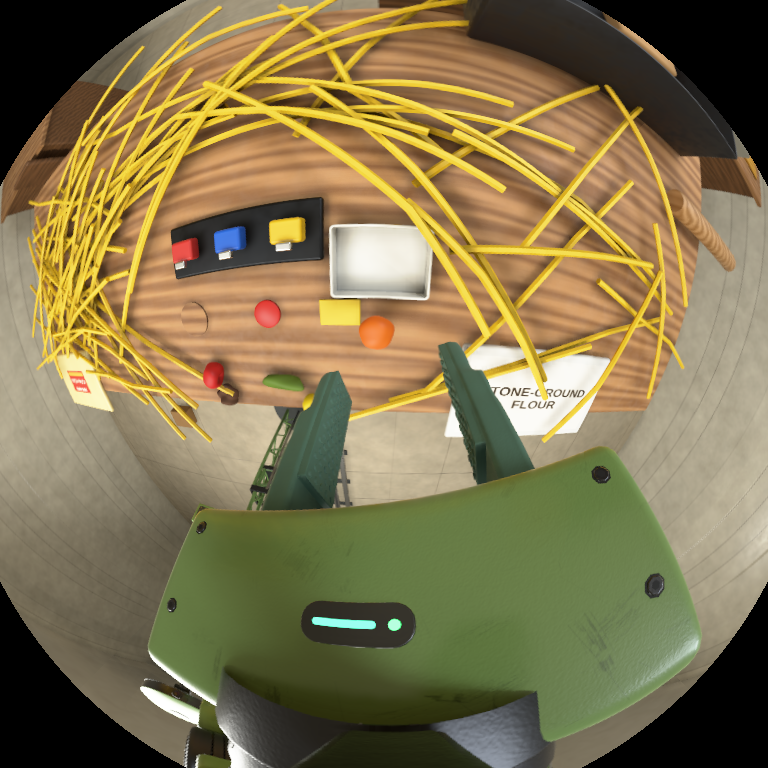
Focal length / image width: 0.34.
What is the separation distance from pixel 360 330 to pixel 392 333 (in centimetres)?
6.4

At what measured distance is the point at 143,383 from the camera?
2.254ft

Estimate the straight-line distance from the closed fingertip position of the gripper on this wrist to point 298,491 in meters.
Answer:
0.089

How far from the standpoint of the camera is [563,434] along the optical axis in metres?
2.011

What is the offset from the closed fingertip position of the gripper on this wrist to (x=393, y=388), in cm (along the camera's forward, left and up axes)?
(53.1, -2.0, -2.1)

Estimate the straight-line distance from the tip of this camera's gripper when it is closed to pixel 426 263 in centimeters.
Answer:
43.6

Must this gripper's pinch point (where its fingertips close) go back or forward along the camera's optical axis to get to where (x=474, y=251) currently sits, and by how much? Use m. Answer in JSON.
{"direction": "forward", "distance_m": 0.286}

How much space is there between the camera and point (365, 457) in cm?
214.1

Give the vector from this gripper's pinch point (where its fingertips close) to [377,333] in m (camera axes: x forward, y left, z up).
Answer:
(0.348, 0.017, 0.087)

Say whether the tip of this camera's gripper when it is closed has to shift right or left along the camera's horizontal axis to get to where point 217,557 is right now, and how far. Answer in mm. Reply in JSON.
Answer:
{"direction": "left", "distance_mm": 43}

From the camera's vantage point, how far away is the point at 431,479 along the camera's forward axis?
2301 mm

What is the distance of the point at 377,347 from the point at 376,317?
2.37 inches

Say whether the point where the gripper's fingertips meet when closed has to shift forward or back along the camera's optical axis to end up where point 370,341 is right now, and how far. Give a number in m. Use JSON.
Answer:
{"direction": "forward", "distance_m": 0.357}

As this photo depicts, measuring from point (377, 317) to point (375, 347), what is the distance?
0.060 meters

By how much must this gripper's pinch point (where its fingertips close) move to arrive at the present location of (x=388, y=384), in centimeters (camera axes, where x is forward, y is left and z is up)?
(52.5, -0.7, -1.1)

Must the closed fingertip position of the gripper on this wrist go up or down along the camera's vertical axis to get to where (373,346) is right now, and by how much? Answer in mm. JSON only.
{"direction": "up", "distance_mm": 64}

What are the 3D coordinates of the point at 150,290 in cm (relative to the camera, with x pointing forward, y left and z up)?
(51.1, 68.7, 27.5)

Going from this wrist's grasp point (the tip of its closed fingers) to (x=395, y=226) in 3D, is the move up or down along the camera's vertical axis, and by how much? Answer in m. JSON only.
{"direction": "up", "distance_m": 0.285}

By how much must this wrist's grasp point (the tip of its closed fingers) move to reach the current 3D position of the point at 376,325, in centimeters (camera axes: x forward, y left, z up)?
(34.3, 1.9, 10.2)

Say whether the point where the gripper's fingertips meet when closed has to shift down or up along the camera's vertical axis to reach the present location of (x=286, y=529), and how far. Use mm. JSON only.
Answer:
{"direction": "down", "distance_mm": 41}
